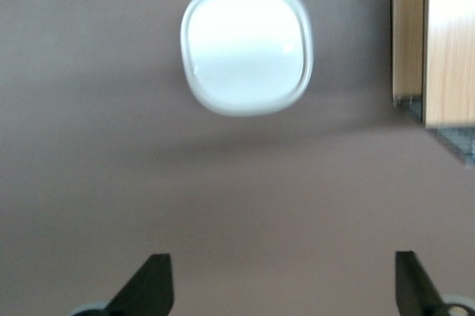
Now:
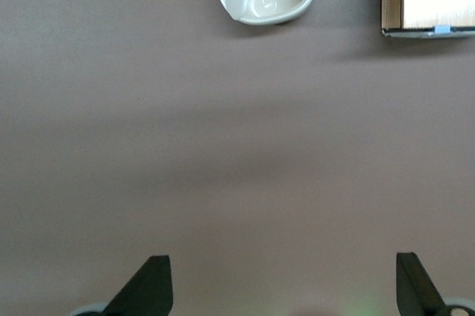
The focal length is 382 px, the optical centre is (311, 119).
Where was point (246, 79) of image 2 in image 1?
[235, 153]
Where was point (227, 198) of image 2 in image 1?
[218, 281]
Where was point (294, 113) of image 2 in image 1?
[292, 189]
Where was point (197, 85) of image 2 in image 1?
[179, 161]
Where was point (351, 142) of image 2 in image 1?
[357, 219]
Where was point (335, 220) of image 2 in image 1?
[340, 301]
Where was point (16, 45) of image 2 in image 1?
out of view
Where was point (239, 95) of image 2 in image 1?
[227, 171]
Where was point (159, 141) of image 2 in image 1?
[138, 222]
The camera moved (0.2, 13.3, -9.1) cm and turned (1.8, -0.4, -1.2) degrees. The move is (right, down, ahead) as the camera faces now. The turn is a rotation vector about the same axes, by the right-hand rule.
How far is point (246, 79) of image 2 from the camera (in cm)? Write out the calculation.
In image 1: (235, 153)
Lens distortion: small
Without the rotation = (235, 153) rotated by (-1.8, 0.4, 1.2) degrees = (237, 164)
Parallax in y = 164 − 79 = 85 px
Pixels from centre = 164 − 119 = 45 px
Depth = (focal length × move down − pixels from centre × move ahead) / parallax = (382 × 13.3 − 45 × (-9.1)) / 85 = (5080.6 − (-409.5)) / 85 = 5490.1 / 85 = 64.6 cm
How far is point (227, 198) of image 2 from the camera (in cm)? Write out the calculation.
In image 1: (218, 281)
Lens distortion: small
Without the rotation = (218, 281) rotated by (-1.8, 0.4, 1.2) degrees = (216, 293)
Parallax in y = 293 − 198 = 95 px
Pixels from centre = 293 − 119 = 174 px
Depth = (focal length × move down − pixels from centre × move ahead) / parallax = (382 × 13.3 − 174 × (-9.1)) / 95 = (5080.6 − (-1583.4)) / 95 = 6664 / 95 = 70.1 cm
